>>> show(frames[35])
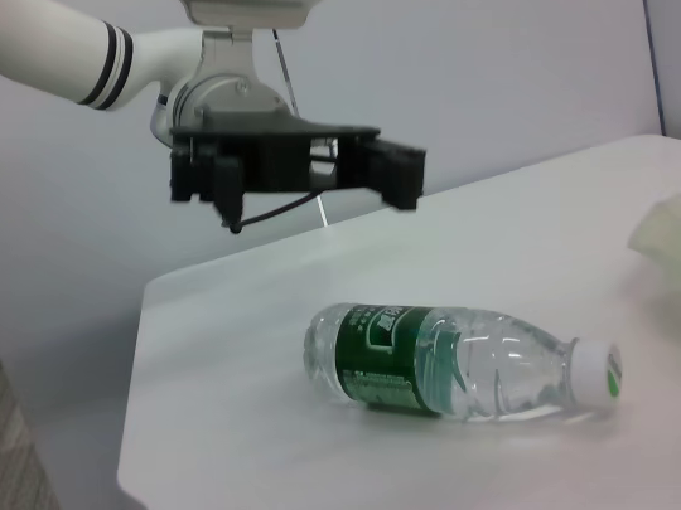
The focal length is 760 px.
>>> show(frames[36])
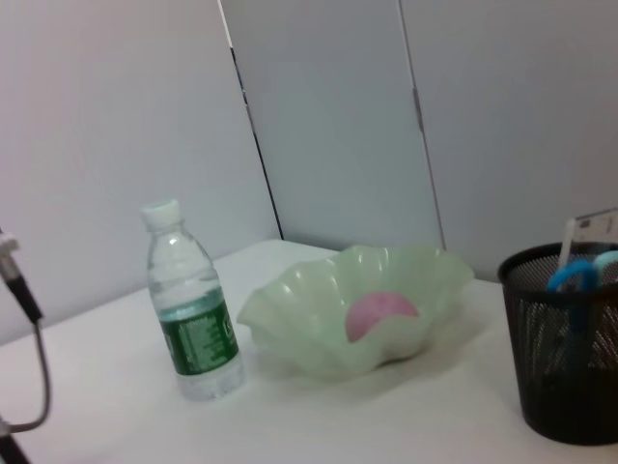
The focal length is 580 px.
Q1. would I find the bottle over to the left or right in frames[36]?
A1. left

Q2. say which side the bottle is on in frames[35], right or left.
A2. right

